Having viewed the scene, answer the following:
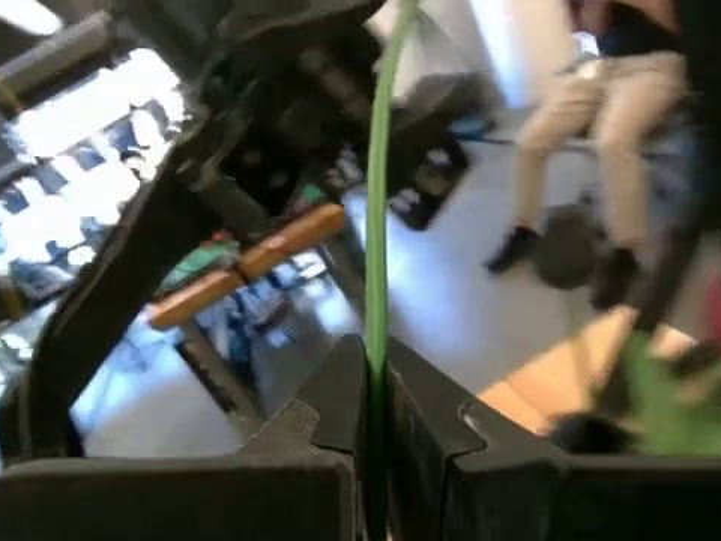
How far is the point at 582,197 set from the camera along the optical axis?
255.5 cm

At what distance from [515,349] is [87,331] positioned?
5.932ft

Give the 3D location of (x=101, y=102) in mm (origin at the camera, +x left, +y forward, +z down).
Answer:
(1922, 3457, -1242)

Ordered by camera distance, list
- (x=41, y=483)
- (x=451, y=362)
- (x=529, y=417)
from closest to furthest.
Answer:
1. (x=41, y=483)
2. (x=529, y=417)
3. (x=451, y=362)

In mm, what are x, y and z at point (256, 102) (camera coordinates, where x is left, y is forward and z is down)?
(53, 244, -85)

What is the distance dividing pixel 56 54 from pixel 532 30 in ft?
10.842

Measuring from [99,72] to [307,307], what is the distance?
2368 mm

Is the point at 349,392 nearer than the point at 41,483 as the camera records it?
No

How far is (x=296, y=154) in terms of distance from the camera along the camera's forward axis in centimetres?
25.8

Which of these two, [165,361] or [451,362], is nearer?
[451,362]

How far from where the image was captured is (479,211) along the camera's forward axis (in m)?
3.110

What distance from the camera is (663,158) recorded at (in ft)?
7.170

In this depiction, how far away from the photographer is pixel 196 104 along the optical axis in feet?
0.830

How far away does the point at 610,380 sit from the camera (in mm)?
431

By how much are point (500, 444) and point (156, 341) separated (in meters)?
3.939

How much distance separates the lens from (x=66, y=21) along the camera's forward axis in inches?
127.12

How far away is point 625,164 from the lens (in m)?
1.813

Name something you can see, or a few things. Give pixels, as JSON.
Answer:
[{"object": "green stem", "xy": [376, 226]}]
